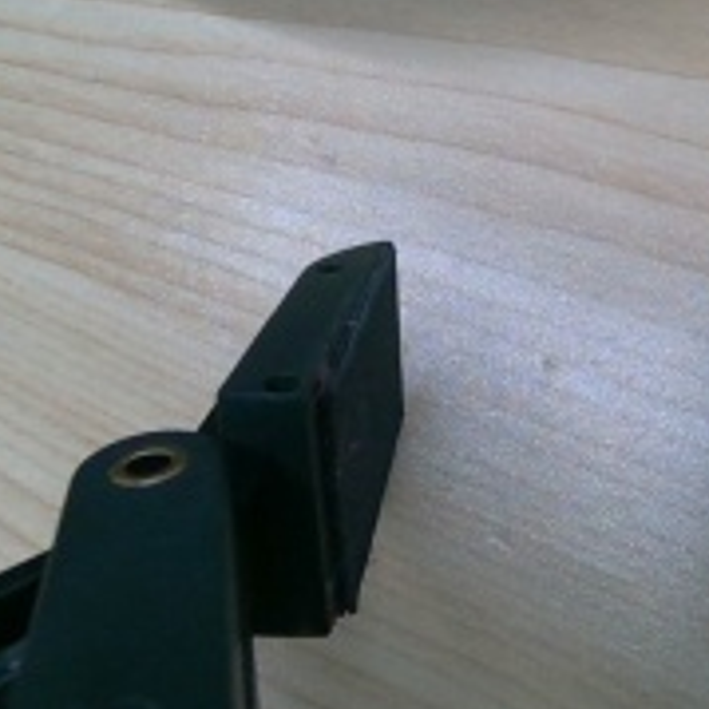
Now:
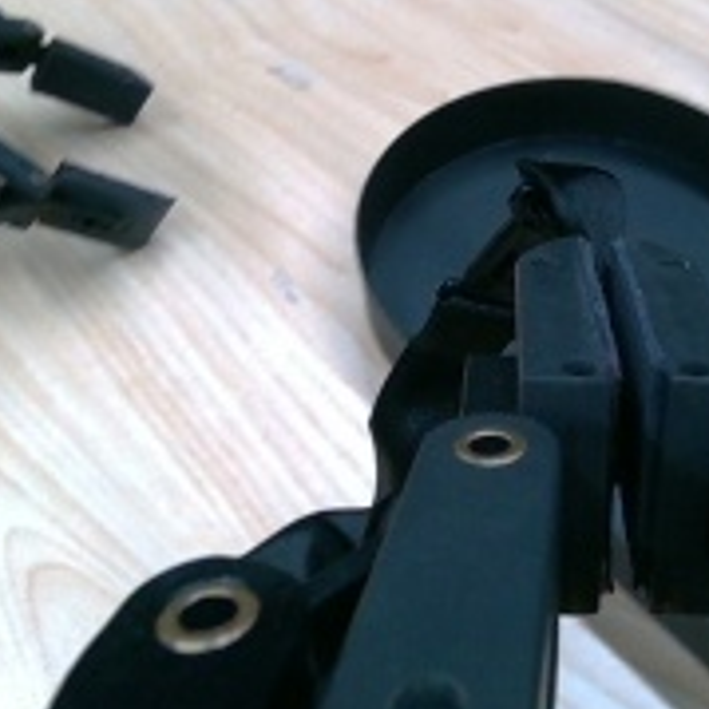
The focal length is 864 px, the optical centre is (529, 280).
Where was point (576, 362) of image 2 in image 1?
on the gripper
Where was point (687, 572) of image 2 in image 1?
on the gripper
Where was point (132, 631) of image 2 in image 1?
on the gripper
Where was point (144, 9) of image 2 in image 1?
out of view
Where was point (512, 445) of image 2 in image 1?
on the gripper
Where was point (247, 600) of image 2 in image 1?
on the gripper
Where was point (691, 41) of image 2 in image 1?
out of view
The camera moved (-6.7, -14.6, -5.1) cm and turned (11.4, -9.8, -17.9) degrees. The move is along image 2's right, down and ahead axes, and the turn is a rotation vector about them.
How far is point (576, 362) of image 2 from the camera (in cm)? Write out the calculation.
In image 1: it moves with the camera, so can't triangulate
Depth: about 8.0 cm
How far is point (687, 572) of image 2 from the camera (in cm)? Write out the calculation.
In image 1: it moves with the camera, so can't triangulate
Depth: about 8.0 cm
